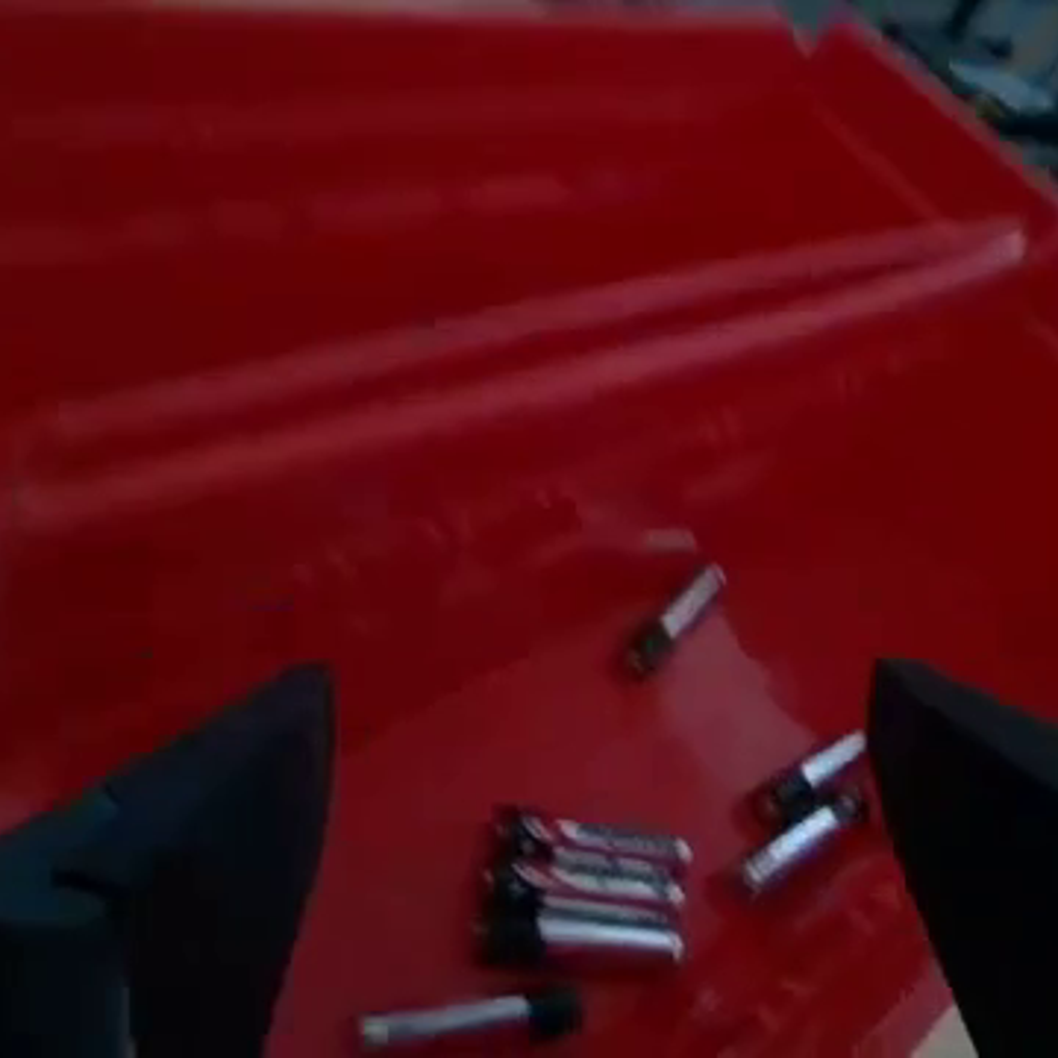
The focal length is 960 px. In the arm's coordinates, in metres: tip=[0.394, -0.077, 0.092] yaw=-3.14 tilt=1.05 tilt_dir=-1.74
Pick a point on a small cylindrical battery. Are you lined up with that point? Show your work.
Small cylindrical battery: pixel (806, 839)
Spot straight below the gripper: (388, 941)
Gap right in the image ≈ 0.095 m
Gap up in the image ≈ 0.029 m
Image right, in the arm's axes = (cos(yaw), sin(yaw)) = (cos(-3.14), sin(-3.14)) = (-1.000, -0.002)
Image up, in the arm's axes = (-sin(yaw), cos(yaw)) = (0.002, -1.000)
Move = gap right × image right + gap up × image up = 0.095 × (-1.000, -0.002) + 0.029 × (0.002, -1.000) = (-0.095, -0.029) m
Target = tip + move = (0.394, -0.077) + (-0.095, -0.029) = (0.299, -0.106) m
Length of the move = √((-0.095)² + (-0.029)²) = 0.099 m
Lined up (within 0.02 m)? 0.099 ≥ 0.02, so no
